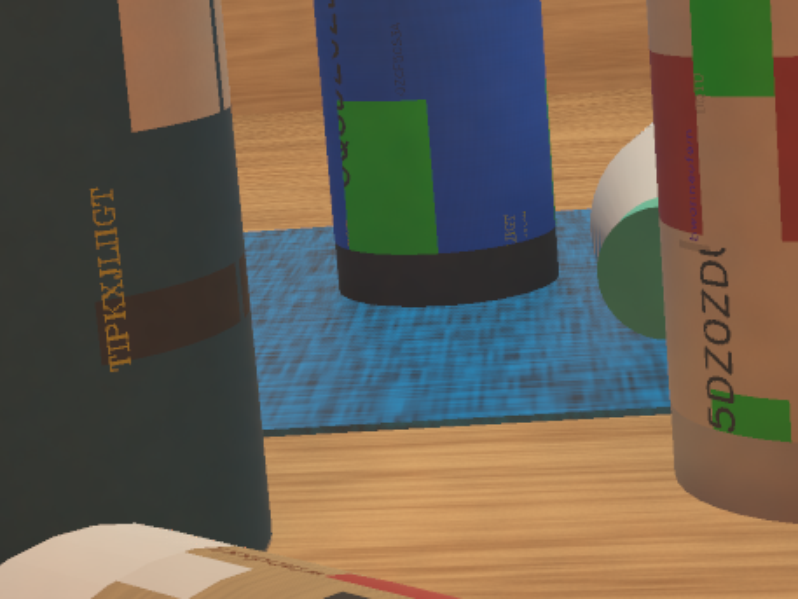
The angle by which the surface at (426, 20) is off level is 90°.
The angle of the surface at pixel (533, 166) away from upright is 0°.
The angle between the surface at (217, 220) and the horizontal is 90°.
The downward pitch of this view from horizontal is 13°.
